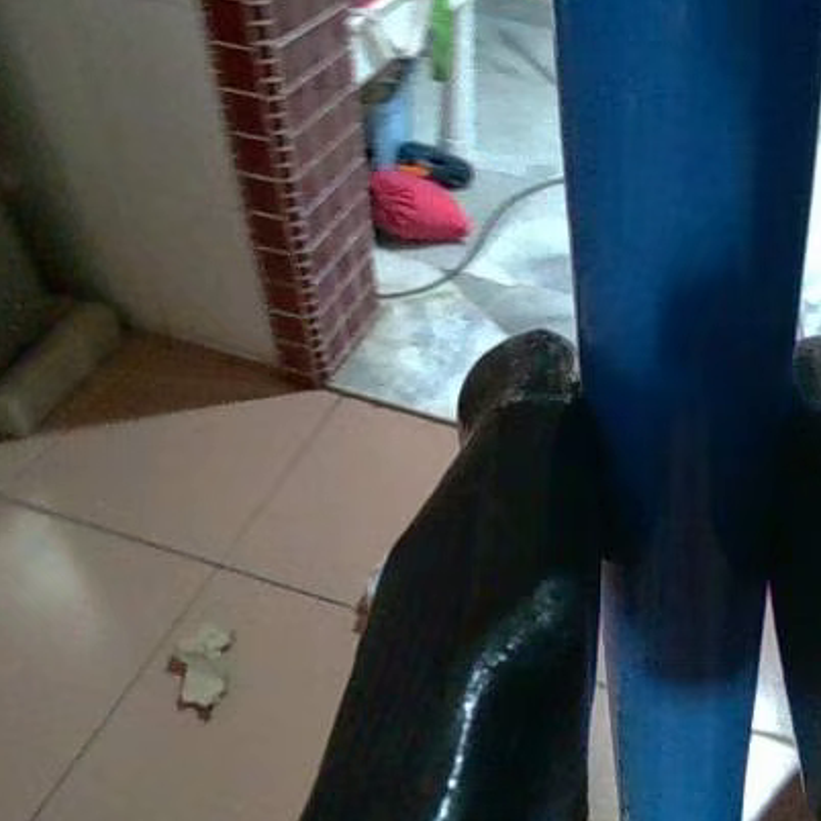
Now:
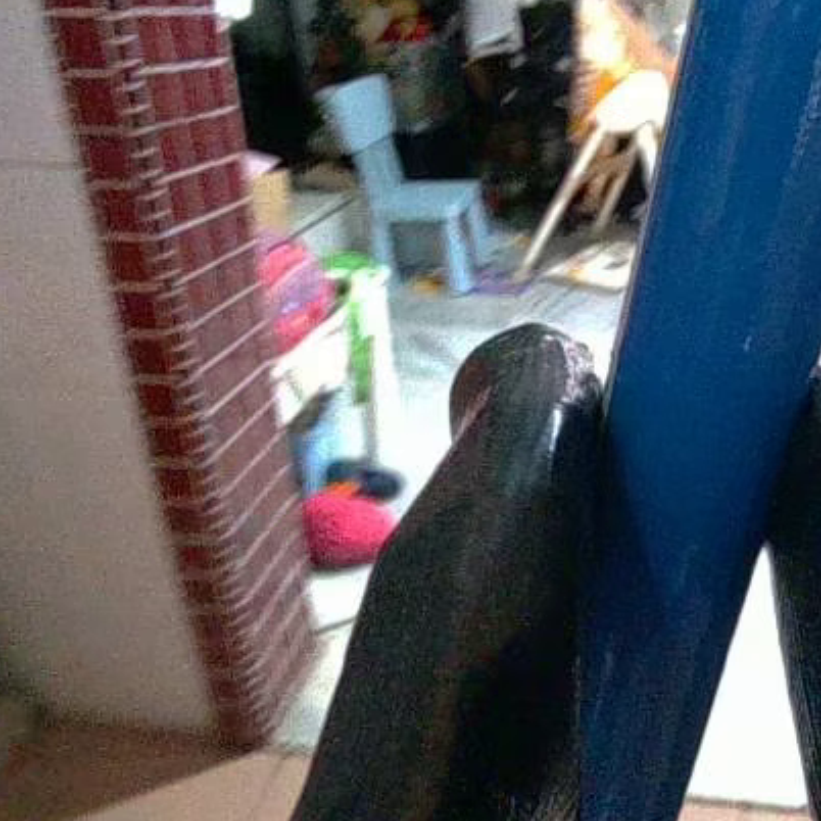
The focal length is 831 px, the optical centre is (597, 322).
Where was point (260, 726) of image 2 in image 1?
[320, 366]
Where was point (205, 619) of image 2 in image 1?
[271, 257]
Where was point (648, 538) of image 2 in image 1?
moved
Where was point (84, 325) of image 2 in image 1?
out of view
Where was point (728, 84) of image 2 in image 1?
moved
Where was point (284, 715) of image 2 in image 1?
[343, 362]
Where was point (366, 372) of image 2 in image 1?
[448, 46]
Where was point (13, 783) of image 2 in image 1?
[105, 374]
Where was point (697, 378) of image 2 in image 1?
moved
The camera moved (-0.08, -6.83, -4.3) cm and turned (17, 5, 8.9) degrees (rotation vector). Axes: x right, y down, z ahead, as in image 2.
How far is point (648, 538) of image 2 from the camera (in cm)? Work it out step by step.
In image 1: it moved, so can't triangulate
Estimated depth ≈ 8.4 cm
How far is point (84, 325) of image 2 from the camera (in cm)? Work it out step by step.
In image 1: out of view, so can't triangulate
Estimated depth ≈ 85.1 cm
